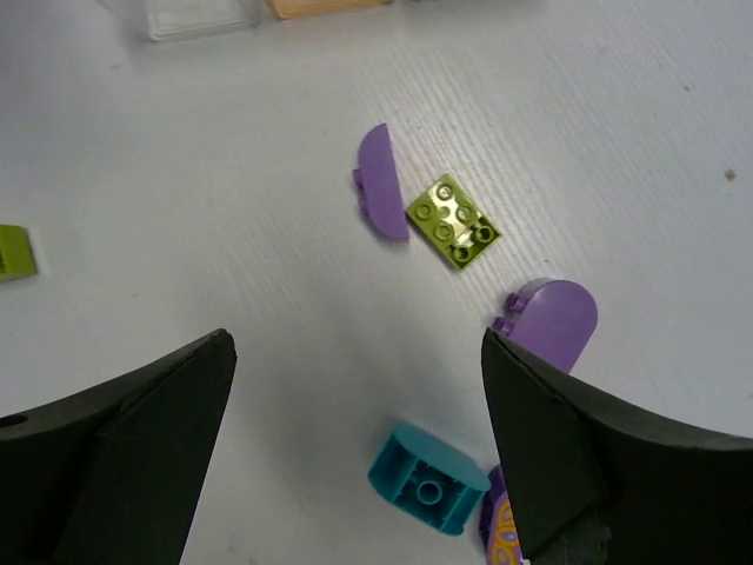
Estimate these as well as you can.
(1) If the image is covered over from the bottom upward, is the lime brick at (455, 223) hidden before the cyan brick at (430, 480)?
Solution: no
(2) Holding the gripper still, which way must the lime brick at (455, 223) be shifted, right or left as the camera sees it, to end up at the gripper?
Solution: left
